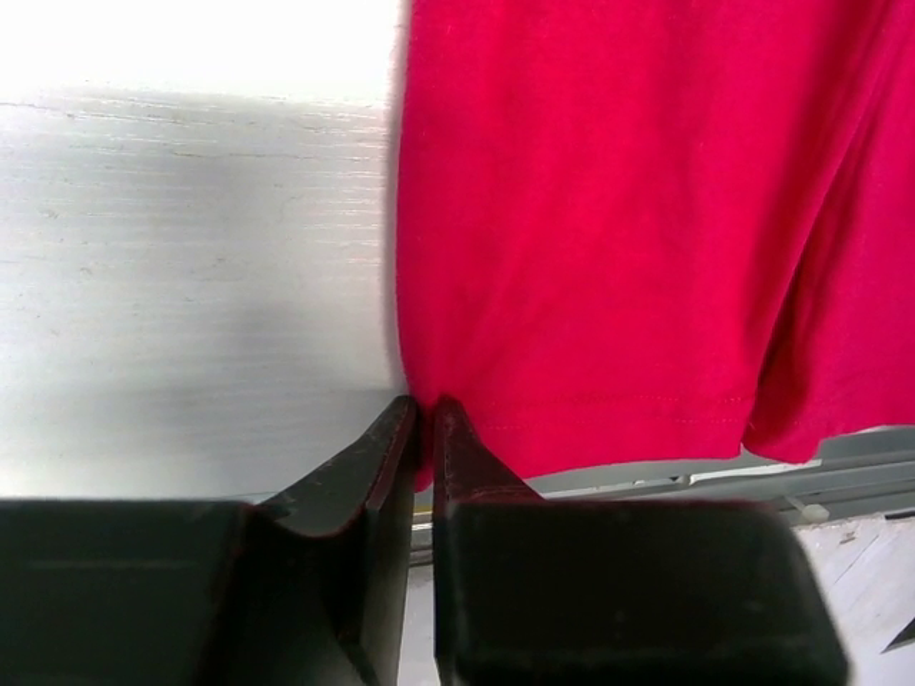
Ignoring left-right and up-down, how far ahead of the fingers along the approach axis is the red cloth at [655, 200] (cm)? Format: JSON
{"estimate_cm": 3.4}
Relative to my fingertips, how far to the side is the red cloth (cm)? Format: JSON Positive means left.
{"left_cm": -5.6}
